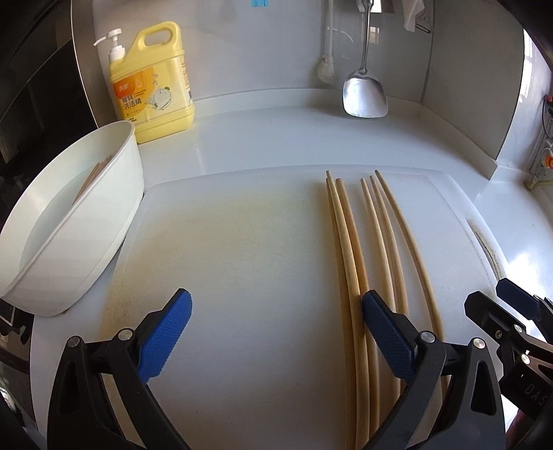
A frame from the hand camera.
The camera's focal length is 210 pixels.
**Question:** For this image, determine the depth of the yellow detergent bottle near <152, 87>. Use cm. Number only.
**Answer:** 24.3

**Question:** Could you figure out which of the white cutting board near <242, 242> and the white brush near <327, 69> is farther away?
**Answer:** white brush

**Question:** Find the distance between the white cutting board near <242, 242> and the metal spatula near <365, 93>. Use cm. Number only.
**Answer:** 35.4

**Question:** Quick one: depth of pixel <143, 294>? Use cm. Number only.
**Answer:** 12.9

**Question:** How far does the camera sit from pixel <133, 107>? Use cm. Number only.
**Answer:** 25.7

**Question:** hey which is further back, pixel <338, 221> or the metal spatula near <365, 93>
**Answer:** metal spatula near <365, 93>

